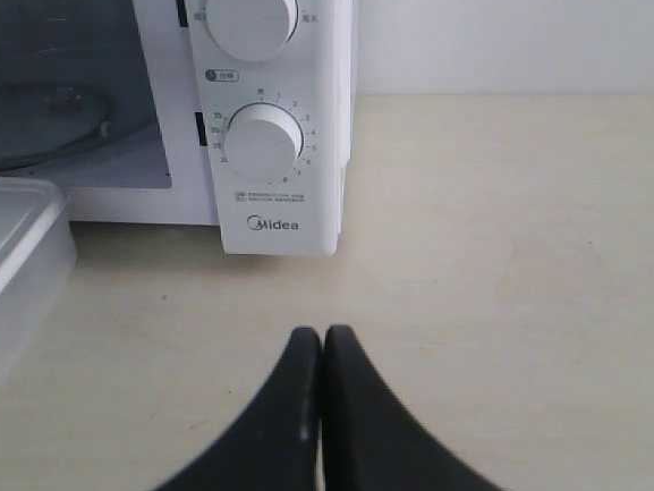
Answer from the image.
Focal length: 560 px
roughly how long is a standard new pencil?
A new standard pencil is about 19 cm long.

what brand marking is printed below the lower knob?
Midea logo

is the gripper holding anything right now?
no, nothing in it

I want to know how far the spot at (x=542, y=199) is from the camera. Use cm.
approximately 46.9 cm

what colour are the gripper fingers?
The gripper fingers are black.

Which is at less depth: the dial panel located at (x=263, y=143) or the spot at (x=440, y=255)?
the dial panel located at (x=263, y=143)

